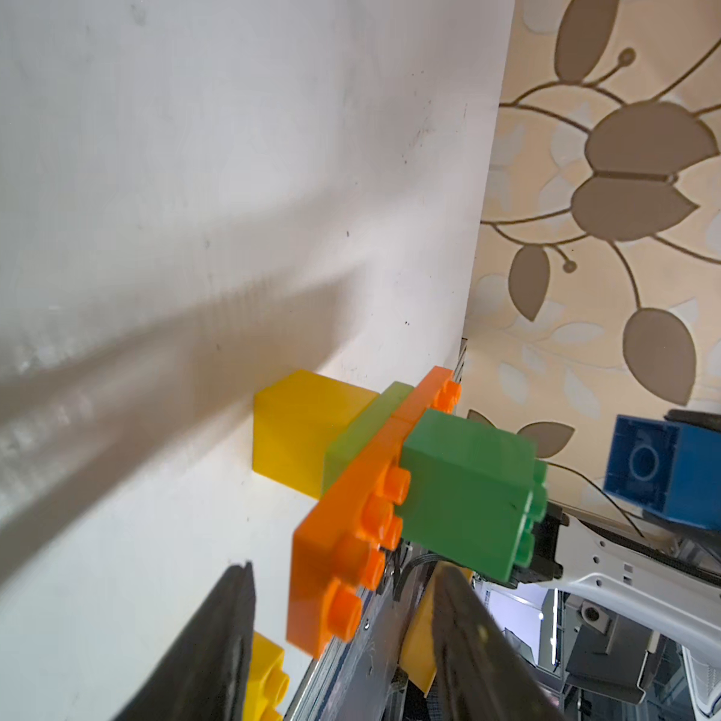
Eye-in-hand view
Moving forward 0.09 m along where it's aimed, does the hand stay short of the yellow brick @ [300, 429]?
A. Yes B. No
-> B
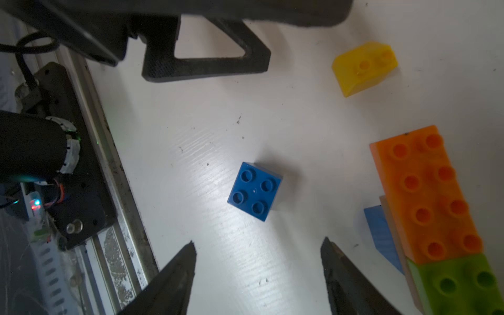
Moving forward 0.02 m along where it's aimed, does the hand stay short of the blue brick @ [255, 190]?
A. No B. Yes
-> B
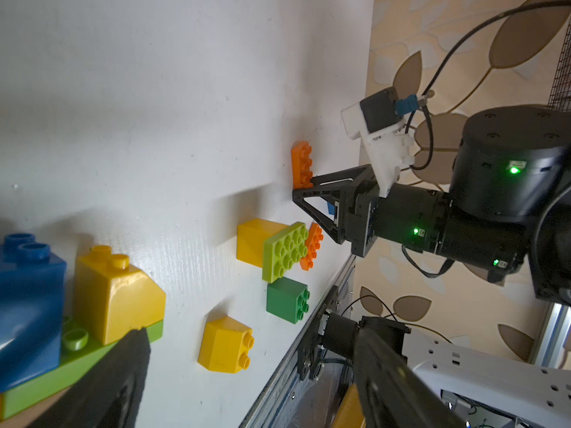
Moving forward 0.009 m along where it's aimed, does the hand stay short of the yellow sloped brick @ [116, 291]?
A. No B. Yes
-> B
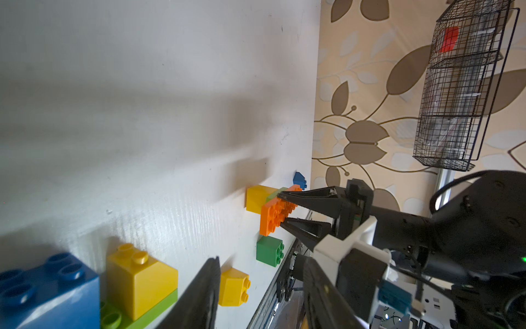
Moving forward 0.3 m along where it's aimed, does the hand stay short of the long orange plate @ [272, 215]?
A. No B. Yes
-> A
